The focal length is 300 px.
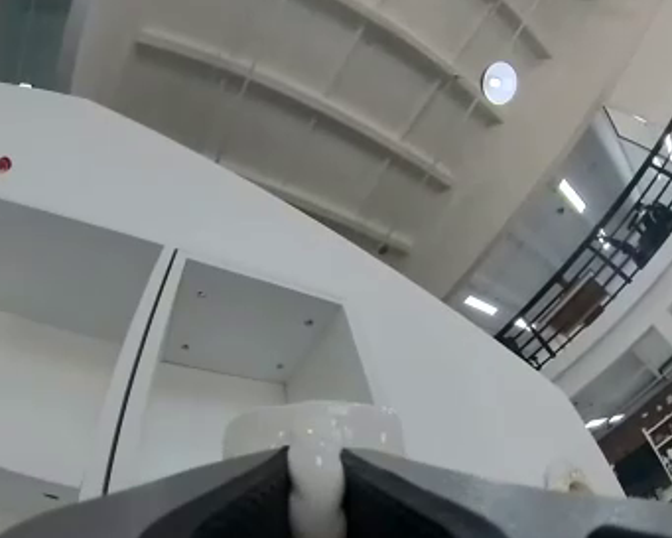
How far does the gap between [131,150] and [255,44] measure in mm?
3968

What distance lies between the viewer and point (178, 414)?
1.378 feet

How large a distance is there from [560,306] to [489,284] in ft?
7.764

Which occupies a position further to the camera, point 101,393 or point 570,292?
point 570,292

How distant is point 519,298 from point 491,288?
1.013 meters

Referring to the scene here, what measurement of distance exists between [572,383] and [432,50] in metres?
5.231

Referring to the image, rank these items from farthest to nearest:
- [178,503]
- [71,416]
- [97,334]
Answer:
[97,334], [71,416], [178,503]

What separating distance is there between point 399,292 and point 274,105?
4.436 meters

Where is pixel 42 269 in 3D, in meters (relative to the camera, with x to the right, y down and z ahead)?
(-0.455, -0.014, 0.346)

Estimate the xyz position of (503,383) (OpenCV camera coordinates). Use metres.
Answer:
(0.786, 0.511, 1.228)

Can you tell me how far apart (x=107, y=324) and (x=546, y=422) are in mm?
1722

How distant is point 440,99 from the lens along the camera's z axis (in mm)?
4964

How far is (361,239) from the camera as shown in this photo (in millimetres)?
6403

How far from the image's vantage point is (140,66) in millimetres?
3633

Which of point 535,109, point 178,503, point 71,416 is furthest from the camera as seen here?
point 535,109

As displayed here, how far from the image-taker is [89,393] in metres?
0.363

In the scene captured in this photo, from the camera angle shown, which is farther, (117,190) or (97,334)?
(117,190)

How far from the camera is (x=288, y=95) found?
176.84 inches

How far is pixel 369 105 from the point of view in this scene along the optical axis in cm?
489.2

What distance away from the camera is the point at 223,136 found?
4.632 meters

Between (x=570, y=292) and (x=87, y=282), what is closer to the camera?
(x=87, y=282)

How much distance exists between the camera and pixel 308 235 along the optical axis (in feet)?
4.571

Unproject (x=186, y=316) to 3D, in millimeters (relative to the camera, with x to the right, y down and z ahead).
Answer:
(-240, 72, 439)
